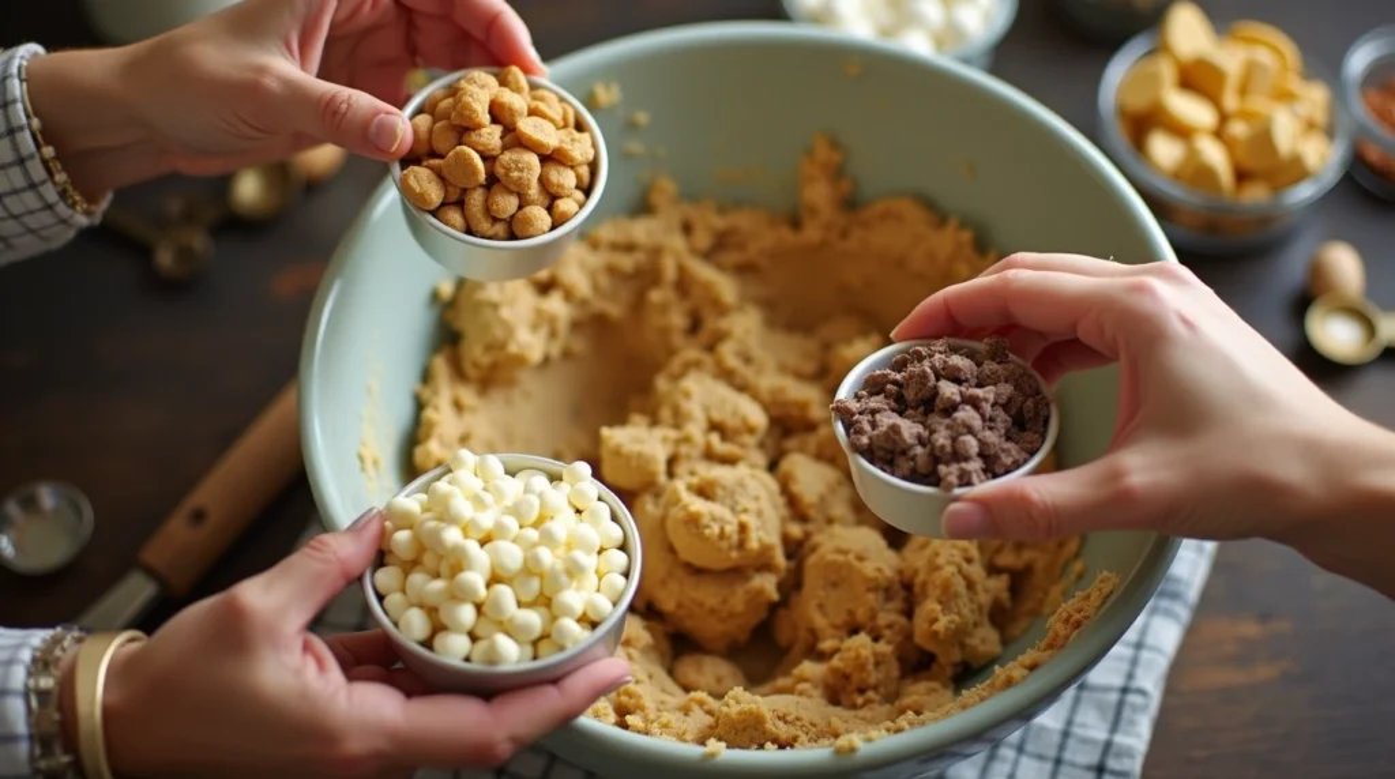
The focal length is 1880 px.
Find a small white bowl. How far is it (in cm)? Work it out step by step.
Location: (515, 672)
Edges: (409, 669), (638, 541)
Size in the image = sqrt((638 - 409)**2 + (669 - 541)**2) = 262 px
Actual size ~ 8.1 cm
Depth = focal length * actual size / size in the image = 1880 * 8.1 / 262 = 58.1 cm
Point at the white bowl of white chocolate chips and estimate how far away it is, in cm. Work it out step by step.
Location: (503, 572)
Edges: (368, 602), (636, 541)
Size in the image = sqrt((636 - 368)**2 + (602 - 541)**2) = 275 px
Actual size ~ 8.6 cm
Depth = focal length * actual size / size in the image = 1880 * 8.6 / 275 = 58.8 cm
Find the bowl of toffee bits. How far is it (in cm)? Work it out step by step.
Location: (940, 424)
Edges: (849, 455), (1049, 391)
Size in the image = sqrt((1049 - 849)**2 + (455 - 391)**2) = 210 px
Actual size ~ 6.8 cm
Depth = focal length * actual size / size in the image = 1880 * 6.8 / 210 = 60.9 cm
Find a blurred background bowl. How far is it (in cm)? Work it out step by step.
Location: (1199, 206)
Edges: (1095, 128), (1308, 213)
Size in the image = sqrt((1308 - 1095)**2 + (213 - 128)**2) = 229 px
Actual size ~ 10.0 cm
Depth = focal length * actual size / size in the image = 1880 * 10.0 / 229 = 82.1 cm
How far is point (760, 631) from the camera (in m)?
0.717
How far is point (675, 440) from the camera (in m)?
0.720
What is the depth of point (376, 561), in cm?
60.2
